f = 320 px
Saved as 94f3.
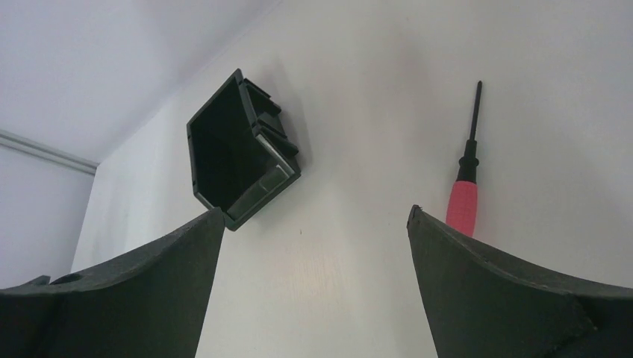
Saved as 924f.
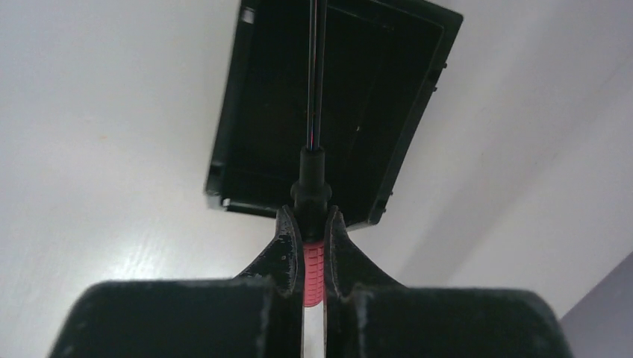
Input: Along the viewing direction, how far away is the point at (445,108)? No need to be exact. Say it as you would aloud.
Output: Three hundred millimetres.
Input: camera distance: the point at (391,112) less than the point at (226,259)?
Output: Yes.
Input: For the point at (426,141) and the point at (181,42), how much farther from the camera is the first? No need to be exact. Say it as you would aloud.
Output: Seventy-two millimetres.
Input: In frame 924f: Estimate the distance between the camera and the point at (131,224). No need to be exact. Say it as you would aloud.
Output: Two hundred ninety-four millimetres.
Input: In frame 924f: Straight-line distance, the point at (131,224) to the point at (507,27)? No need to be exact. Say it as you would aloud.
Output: Three hundred eighty-one millimetres.
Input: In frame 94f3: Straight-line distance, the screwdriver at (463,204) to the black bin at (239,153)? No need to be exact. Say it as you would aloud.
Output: Three hundred twenty-nine millimetres.
